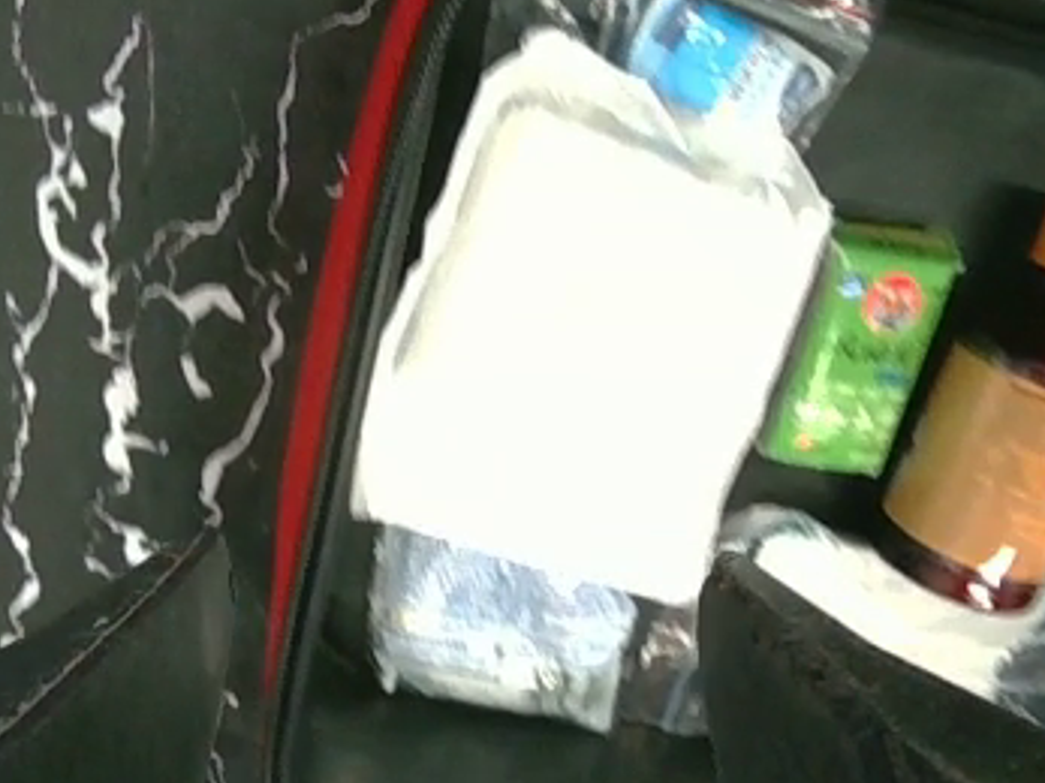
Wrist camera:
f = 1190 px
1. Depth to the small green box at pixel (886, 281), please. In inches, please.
11.0 in, roughly.
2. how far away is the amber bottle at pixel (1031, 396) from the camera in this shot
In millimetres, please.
Looks like 275 mm.
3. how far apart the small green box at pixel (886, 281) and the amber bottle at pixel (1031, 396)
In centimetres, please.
It's about 4.3 cm.
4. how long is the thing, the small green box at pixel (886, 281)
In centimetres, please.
Somewhere around 6.2 cm.
